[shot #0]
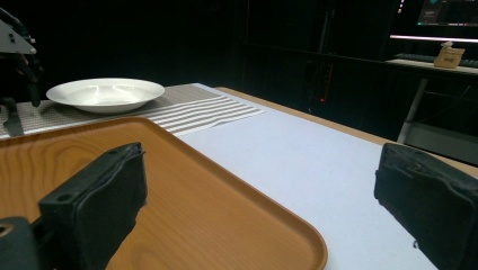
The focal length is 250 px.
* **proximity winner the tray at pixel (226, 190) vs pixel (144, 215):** Pixel (144, 215).
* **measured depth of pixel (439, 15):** 52 inches.
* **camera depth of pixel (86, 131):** 15 inches.
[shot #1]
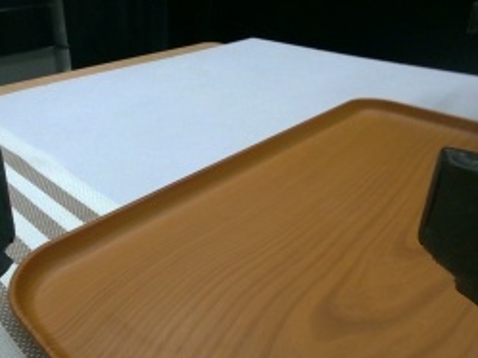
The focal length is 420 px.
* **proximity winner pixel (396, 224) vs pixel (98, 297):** Pixel (98, 297).
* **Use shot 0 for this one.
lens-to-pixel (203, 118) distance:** 19 inches.
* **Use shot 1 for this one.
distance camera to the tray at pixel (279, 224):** 10 inches.
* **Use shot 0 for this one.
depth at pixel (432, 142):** 56 inches.
